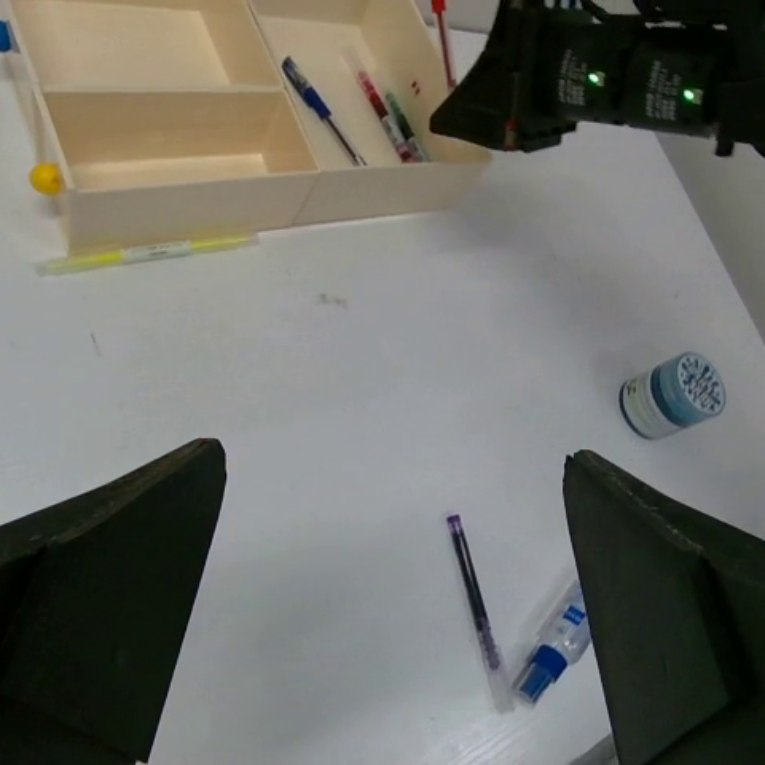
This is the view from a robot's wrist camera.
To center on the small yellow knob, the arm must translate left.
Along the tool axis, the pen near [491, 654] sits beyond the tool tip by 2.2 inches.
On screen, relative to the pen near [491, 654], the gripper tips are higher.
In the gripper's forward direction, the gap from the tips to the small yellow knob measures 10.1 inches.
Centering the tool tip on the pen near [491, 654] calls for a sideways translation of 2.4 inches to the right.
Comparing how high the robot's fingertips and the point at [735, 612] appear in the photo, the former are higher.
